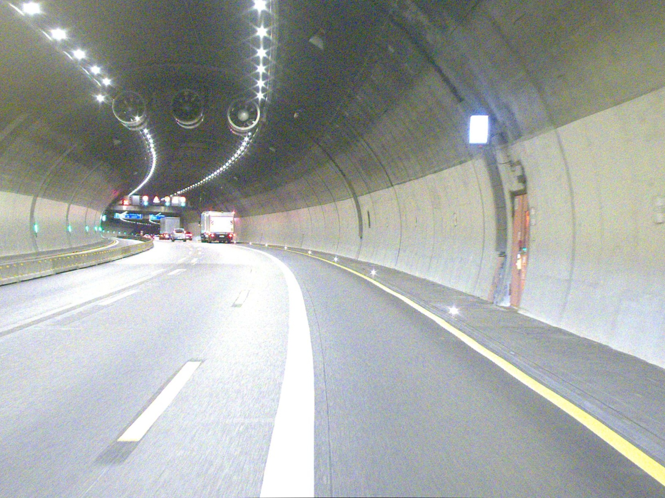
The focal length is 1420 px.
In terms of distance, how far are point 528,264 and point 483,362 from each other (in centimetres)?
996

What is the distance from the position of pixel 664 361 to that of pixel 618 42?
3618 mm

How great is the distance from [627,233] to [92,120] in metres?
52.3

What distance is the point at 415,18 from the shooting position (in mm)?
26835

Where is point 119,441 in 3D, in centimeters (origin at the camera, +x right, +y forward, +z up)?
(-153, 1027, -138)

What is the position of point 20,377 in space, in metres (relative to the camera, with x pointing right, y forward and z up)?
(-3.25, 14.88, -1.34)

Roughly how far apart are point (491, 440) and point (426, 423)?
102cm

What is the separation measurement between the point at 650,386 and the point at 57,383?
5.85 metres

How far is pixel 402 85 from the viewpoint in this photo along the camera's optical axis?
3546 cm

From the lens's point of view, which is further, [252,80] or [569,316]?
[252,80]

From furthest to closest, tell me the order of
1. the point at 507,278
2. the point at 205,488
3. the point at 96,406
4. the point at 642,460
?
the point at 507,278 > the point at 96,406 > the point at 642,460 > the point at 205,488

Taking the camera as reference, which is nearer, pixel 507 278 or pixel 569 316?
pixel 569 316

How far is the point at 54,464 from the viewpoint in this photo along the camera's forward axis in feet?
30.4

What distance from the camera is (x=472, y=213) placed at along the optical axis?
35.1 meters

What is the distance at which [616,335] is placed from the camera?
18.3m

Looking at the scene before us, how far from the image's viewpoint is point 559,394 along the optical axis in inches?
535

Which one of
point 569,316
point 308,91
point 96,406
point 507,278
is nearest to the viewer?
point 96,406

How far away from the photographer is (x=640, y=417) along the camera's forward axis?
38.0ft

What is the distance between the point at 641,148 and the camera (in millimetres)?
17034

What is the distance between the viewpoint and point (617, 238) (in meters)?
19.0

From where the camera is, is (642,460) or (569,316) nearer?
(642,460)

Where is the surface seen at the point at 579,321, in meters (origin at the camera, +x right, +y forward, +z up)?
(3.61, 20.79, -1.05)

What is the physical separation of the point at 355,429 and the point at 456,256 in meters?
27.4
